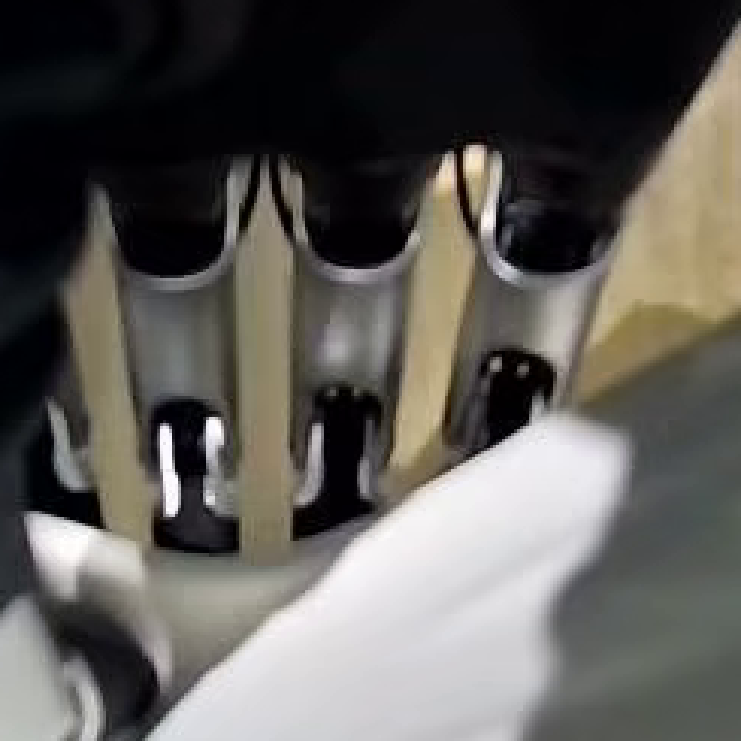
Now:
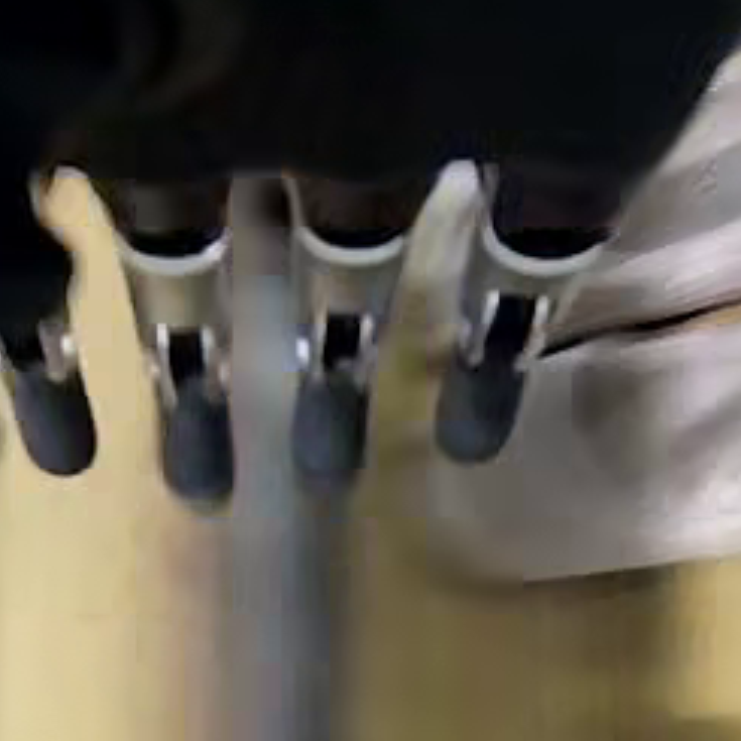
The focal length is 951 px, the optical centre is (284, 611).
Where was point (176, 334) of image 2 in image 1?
on the gripper
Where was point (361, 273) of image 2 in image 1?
on the gripper
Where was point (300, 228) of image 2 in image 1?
on the gripper
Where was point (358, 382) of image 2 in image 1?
on the gripper
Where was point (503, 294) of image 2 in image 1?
on the gripper
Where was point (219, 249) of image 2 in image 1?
on the gripper
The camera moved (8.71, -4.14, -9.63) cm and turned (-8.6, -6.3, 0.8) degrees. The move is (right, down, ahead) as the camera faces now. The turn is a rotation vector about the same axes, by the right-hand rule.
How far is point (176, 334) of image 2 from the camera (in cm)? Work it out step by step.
In image 1: it moves with the camera, so can't triangulate
Depth ≈ 13.9 cm
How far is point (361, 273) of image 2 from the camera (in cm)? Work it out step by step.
In image 1: it moves with the camera, so can't triangulate
Depth ≈ 13.2 cm
